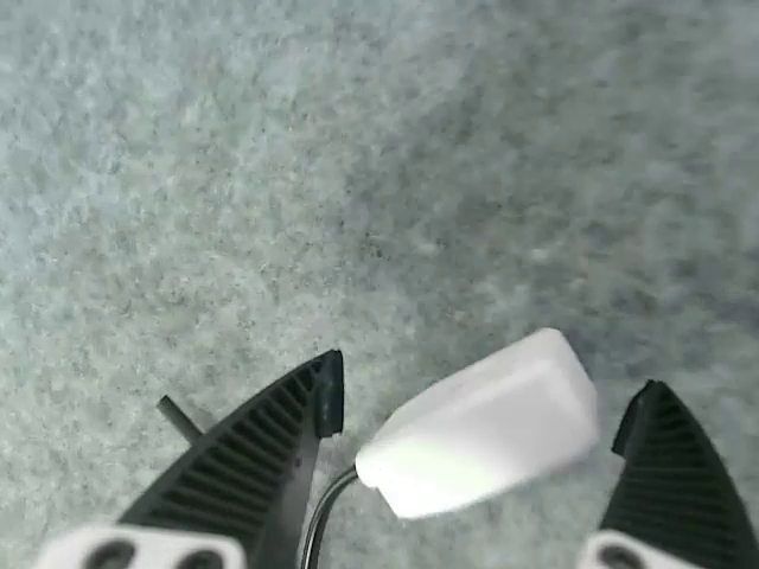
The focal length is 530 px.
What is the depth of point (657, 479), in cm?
9.2
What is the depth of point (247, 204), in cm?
15.7
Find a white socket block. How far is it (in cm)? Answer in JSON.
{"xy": [486, 430], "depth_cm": 10.9}
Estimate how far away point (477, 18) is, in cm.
13.3
